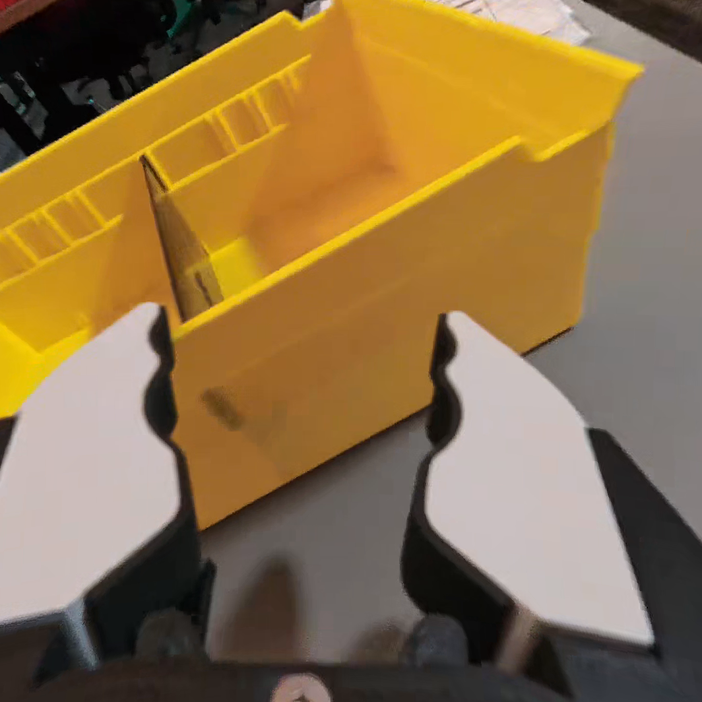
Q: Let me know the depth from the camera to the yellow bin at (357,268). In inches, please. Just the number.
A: 5.9
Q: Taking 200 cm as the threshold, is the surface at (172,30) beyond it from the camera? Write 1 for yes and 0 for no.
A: 1
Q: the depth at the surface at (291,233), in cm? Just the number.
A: 32.7
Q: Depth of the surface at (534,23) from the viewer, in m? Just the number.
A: 0.397
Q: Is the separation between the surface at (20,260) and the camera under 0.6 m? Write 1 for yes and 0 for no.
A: 1
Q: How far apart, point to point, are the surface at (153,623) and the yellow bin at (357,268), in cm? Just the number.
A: 10.9
